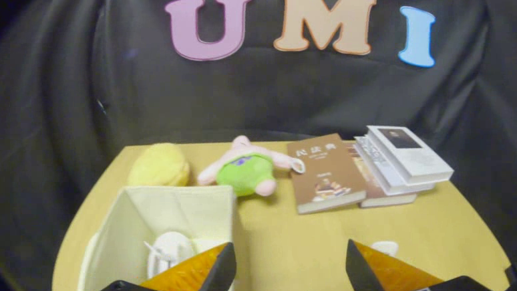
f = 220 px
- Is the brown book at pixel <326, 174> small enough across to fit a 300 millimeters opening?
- Yes
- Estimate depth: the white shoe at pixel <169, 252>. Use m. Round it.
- 0.31 meters
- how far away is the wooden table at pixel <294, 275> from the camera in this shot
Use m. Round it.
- 0.36 meters
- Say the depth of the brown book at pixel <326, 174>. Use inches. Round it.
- 21 inches
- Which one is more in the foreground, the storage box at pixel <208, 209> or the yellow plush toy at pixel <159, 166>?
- The storage box
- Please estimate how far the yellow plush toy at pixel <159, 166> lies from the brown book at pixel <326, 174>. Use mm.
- 416 millimeters
